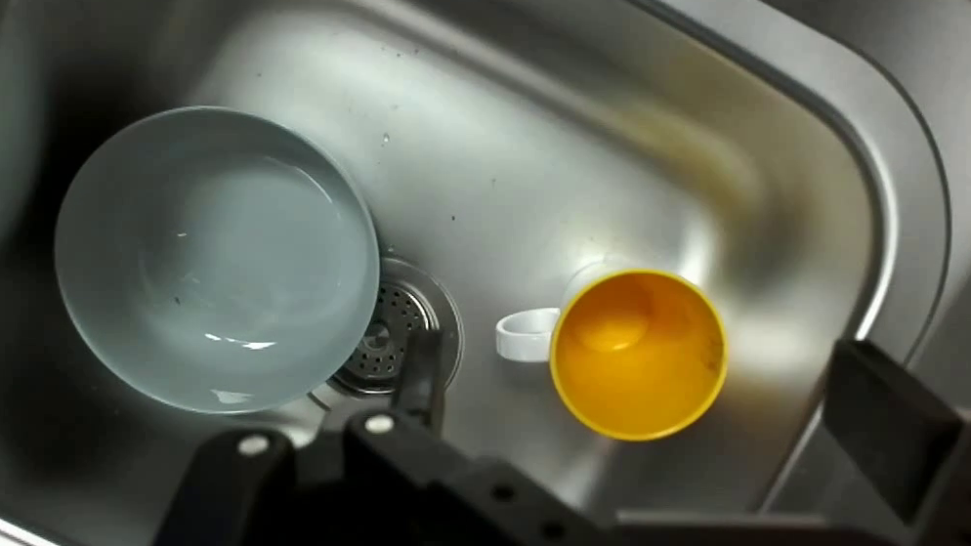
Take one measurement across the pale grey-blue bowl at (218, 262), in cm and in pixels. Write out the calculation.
Physical size ≈ 18.1 cm
Edge pixels: (100, 146), (330, 376)
Size in pixels = √((330 − 100)² + (376 − 146)²) = 325 px
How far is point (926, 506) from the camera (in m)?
0.091
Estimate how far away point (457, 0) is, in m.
0.434
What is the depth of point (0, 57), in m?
0.334
